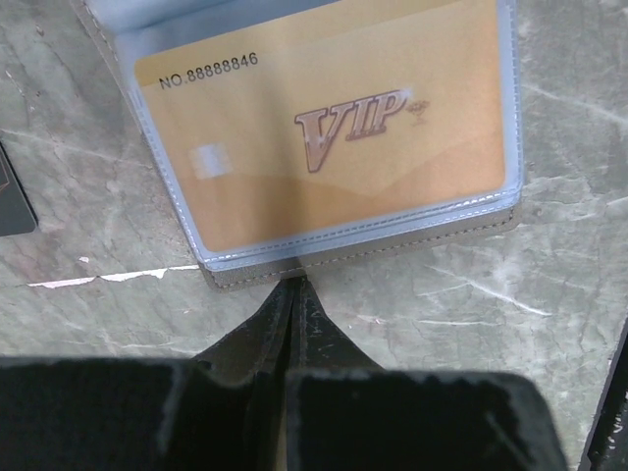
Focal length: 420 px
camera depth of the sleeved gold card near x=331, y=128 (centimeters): 10.5
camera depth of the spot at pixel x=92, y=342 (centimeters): 16.5
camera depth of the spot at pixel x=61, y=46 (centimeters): 11.1
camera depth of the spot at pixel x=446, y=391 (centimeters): 3.2
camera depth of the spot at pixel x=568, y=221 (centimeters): 13.9
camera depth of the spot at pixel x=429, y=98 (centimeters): 10.2
